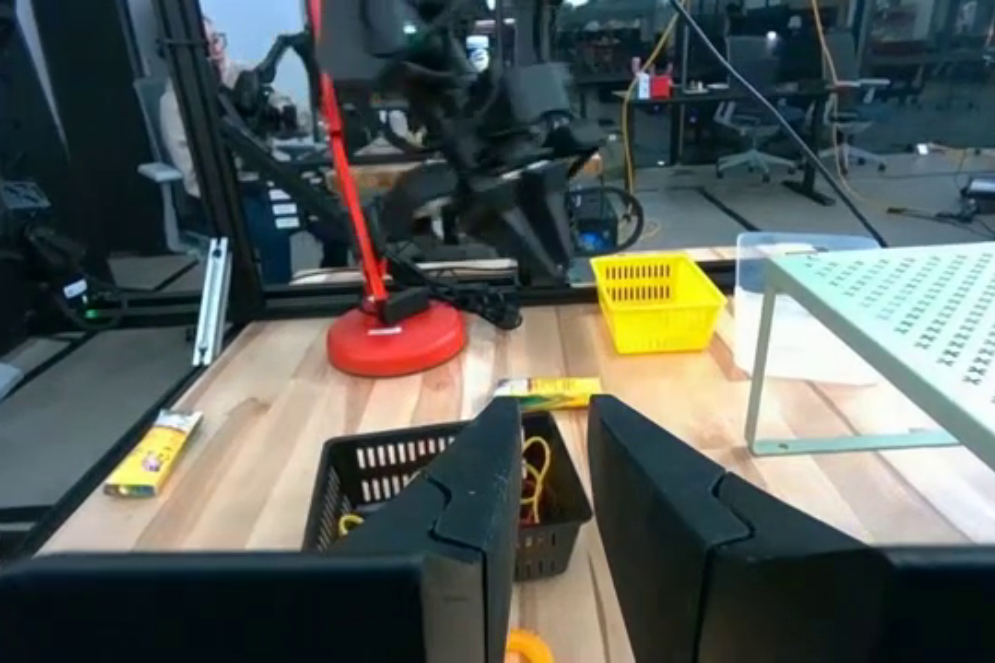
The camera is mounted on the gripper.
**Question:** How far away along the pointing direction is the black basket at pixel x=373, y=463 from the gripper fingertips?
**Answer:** About 25.2cm along the axis.

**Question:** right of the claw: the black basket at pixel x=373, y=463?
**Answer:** no

